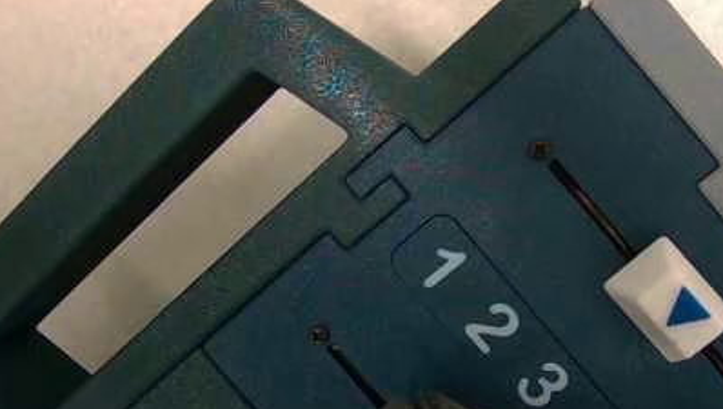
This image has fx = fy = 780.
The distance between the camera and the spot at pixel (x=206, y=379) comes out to 16.1 centimetres.
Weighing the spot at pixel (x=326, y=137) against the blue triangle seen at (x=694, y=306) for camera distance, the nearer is the blue triangle seen at (x=694, y=306).
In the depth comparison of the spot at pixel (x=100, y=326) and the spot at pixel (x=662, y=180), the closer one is the spot at pixel (x=662, y=180).
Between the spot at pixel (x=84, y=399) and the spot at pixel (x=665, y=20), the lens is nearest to the spot at pixel (x=665, y=20).
